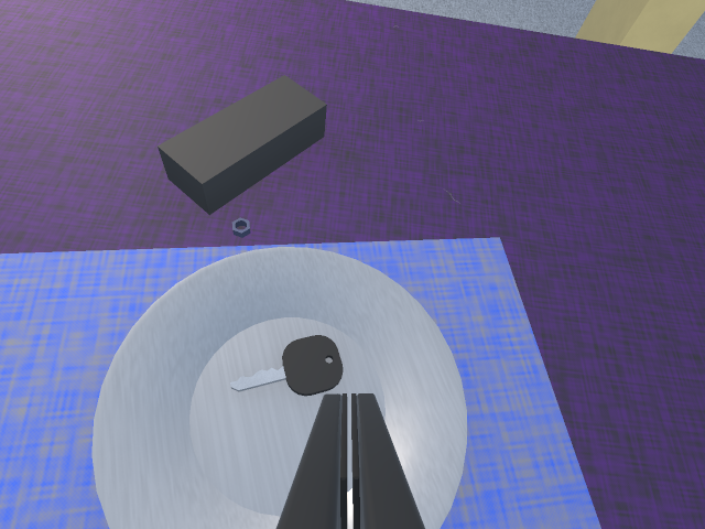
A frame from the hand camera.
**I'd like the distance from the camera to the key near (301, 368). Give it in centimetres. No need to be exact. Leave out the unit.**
21

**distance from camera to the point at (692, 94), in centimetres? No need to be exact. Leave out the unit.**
39

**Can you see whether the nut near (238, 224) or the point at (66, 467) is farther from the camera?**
nut near (238, 224)

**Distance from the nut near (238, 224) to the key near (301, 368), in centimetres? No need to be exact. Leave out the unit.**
10

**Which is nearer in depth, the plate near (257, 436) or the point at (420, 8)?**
plate near (257, 436)

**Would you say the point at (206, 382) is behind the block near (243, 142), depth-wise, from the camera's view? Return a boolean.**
false

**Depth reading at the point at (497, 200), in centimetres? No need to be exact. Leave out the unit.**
30

